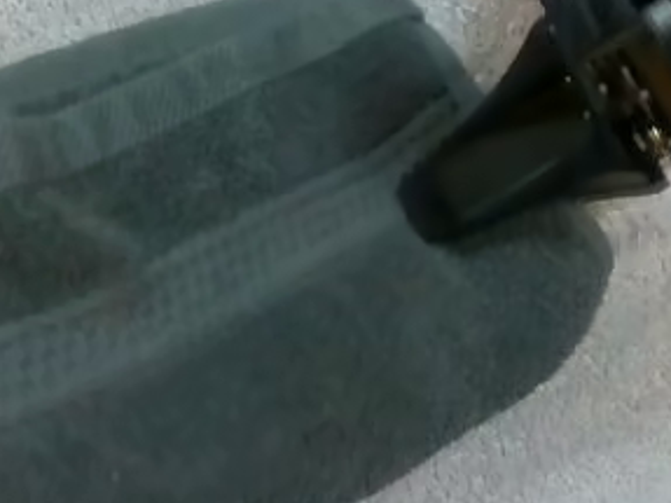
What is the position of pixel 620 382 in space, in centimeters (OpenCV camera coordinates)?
(8.4, 3.8, 41.4)

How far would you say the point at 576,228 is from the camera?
42.0 cm

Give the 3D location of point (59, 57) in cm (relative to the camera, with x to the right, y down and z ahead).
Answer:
(-7.1, -5.0, 38.4)

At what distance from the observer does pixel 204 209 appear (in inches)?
14.94

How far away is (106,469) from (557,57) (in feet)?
0.493

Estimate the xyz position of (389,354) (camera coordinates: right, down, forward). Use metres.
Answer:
(0.014, 0.028, 0.380)

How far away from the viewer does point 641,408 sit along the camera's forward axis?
41.2cm

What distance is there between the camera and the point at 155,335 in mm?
357

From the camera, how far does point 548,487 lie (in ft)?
1.267

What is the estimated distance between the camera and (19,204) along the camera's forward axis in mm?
356

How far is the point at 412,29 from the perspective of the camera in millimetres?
426

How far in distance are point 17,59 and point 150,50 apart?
3.6 cm

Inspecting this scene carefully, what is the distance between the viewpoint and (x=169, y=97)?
0.390 m

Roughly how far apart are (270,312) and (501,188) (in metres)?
0.070

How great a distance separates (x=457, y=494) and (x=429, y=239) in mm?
72

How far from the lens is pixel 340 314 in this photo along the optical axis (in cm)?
38.1

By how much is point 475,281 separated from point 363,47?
0.250ft

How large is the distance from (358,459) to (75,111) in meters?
0.115
